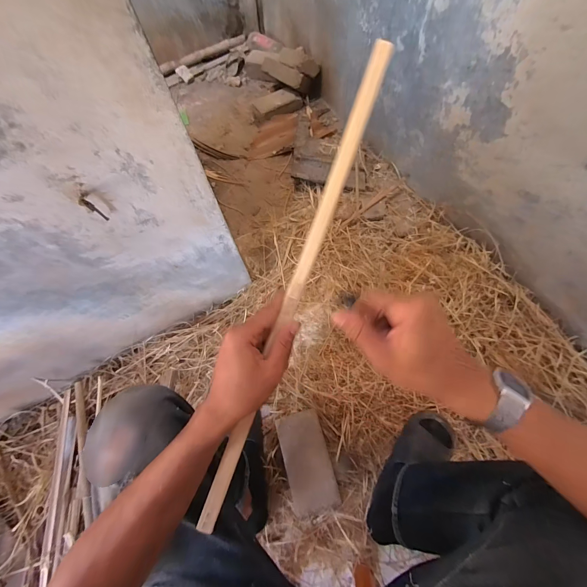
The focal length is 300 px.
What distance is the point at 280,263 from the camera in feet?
3.223

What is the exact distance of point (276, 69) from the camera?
1.281 m

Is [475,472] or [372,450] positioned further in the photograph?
[372,450]

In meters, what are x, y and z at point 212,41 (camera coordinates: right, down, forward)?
(-0.406, -1.267, 1.490)

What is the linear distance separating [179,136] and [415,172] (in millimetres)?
857

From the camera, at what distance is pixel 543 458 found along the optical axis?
27.0cm

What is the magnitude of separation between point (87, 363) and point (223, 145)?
993 mm

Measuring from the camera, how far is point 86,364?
86.8cm

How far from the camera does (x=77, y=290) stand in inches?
25.15

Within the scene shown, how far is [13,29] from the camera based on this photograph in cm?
29.6

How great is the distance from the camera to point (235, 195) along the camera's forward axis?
1166mm

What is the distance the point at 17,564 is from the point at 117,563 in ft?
2.597

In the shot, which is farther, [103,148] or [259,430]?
[259,430]

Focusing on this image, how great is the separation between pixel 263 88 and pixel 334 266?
3.367 ft

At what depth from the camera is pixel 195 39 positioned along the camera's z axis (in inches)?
57.36

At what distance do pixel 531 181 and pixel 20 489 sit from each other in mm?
1539

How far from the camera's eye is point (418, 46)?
82.4 cm

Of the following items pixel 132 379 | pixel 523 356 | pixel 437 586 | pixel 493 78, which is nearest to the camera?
pixel 437 586

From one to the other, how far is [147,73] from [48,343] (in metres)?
0.670

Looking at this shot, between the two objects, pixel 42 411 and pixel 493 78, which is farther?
pixel 42 411

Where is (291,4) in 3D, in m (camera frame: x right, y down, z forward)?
(-0.006, -1.238, 1.271)

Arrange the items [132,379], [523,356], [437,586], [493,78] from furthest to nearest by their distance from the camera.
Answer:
1. [132,379]
2. [523,356]
3. [493,78]
4. [437,586]

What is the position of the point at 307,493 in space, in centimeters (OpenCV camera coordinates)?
(3.1, 45.5, 67.5)
